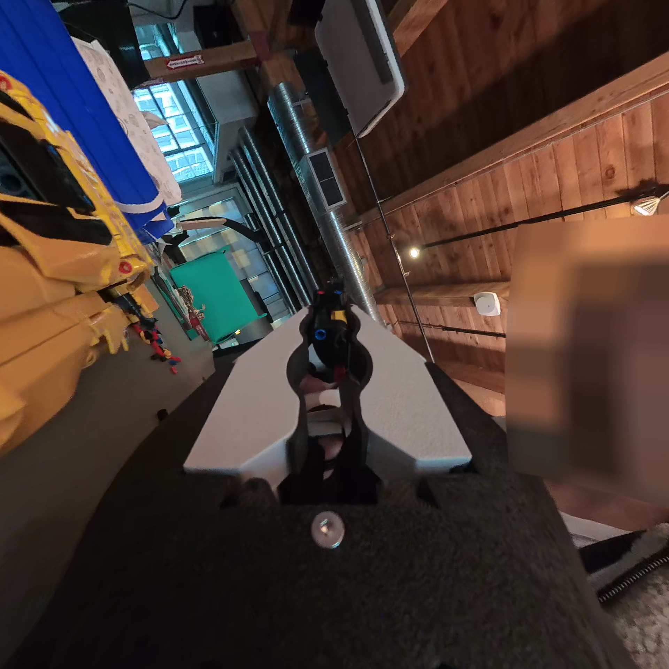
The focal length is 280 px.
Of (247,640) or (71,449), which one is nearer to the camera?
(247,640)

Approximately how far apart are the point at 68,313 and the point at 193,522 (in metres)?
0.07

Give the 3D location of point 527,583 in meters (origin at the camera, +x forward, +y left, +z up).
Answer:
(0.044, -0.030, -0.039)

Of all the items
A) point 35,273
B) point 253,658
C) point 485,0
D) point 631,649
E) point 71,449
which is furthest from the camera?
point 485,0

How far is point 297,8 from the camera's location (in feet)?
2.17

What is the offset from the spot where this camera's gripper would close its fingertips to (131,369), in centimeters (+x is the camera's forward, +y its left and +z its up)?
(9.0, 17.6, -4.5)

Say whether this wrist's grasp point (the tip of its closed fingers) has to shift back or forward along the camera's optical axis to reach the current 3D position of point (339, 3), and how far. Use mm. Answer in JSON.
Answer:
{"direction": "forward", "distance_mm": 476}

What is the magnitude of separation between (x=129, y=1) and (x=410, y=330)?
6123 mm

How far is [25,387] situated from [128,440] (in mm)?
152

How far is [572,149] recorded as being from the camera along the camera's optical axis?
2.05m

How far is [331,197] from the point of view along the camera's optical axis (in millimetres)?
3603

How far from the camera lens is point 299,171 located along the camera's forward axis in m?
3.70

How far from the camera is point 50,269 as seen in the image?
7.2cm

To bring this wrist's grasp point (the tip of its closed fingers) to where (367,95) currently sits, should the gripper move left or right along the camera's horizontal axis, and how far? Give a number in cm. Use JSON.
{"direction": "right", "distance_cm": 8.2}

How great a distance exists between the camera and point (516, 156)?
2332 millimetres

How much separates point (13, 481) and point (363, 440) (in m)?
0.12

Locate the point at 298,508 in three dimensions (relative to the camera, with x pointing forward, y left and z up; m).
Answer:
(0.052, 0.007, -0.033)

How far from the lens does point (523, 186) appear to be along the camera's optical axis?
7.965ft

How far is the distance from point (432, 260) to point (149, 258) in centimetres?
392.8

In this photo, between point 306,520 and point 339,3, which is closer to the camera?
point 306,520

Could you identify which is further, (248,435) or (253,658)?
(248,435)

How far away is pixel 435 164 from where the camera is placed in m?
2.97

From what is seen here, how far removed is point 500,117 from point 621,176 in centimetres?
100.0

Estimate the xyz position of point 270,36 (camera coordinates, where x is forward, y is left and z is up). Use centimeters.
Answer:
(361.6, 82.4, 384.5)

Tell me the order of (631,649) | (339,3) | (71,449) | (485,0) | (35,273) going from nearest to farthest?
(35,273), (71,449), (631,649), (339,3), (485,0)

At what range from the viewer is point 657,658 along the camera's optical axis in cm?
16.4

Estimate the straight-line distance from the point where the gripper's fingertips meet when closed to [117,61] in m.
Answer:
1.63
